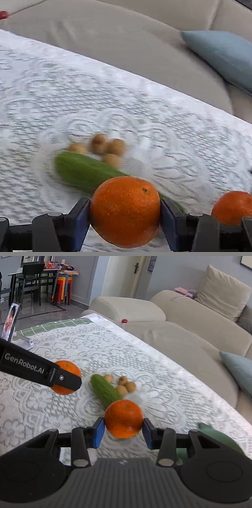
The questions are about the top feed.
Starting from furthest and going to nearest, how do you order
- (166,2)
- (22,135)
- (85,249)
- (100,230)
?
(166,2), (22,135), (85,249), (100,230)

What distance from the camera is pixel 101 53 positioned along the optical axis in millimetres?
606

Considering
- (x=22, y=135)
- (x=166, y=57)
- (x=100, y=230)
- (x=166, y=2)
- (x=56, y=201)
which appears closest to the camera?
(x=100, y=230)

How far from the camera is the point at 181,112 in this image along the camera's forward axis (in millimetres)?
513

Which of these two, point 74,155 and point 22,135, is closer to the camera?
point 74,155

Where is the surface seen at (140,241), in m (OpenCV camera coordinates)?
(0.008, 0.063, 0.130)

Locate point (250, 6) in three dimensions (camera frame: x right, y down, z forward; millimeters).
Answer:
(658, -650, 1136)

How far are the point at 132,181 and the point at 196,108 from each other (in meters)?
0.442

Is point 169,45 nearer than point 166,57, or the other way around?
point 166,57

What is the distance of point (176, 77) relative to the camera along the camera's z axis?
642mm

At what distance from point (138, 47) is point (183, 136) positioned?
0.359 m

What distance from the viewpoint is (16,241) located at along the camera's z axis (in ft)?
0.280

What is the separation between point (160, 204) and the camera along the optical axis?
0.446ft

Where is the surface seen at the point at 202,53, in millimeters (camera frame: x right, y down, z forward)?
(250, -240, 795)

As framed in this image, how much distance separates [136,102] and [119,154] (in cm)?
16.8

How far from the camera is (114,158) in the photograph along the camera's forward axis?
1.027ft

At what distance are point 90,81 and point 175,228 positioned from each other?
0.410m

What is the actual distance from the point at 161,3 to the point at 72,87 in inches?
35.28

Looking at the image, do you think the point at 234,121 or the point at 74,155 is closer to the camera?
the point at 74,155

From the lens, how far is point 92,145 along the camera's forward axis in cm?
33.2

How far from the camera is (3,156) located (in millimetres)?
282

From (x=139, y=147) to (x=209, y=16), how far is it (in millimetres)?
1038

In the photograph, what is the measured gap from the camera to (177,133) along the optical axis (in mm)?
446
